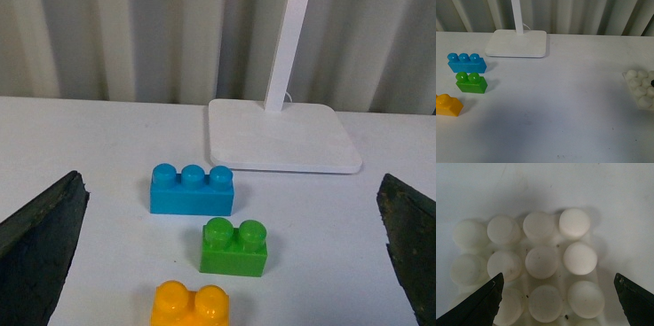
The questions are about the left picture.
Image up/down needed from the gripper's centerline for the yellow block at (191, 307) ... down
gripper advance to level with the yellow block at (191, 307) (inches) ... 3.6
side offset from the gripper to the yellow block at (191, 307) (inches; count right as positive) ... -0.5
